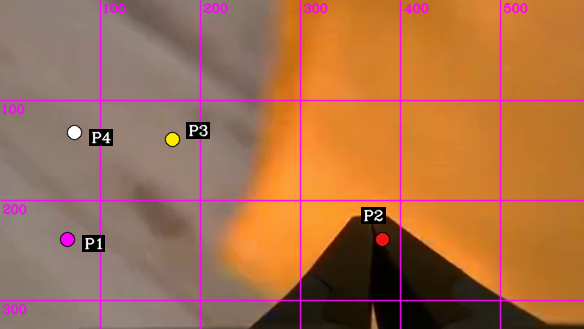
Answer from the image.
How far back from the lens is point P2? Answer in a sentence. It's about 3.5 in away.
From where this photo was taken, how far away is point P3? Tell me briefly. Depth: 7.5 in.
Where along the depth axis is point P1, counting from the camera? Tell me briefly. About 8.9 in from the camera.
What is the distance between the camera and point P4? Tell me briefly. 8.4 in or so.
